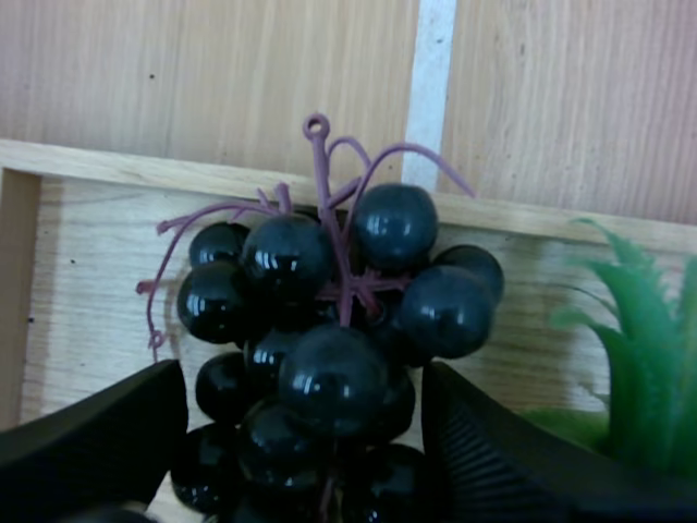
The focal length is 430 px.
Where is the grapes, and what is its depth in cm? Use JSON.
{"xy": [328, 328], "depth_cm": 8.4}
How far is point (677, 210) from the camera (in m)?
0.14
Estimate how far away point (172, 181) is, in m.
0.12
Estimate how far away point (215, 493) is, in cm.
9.5
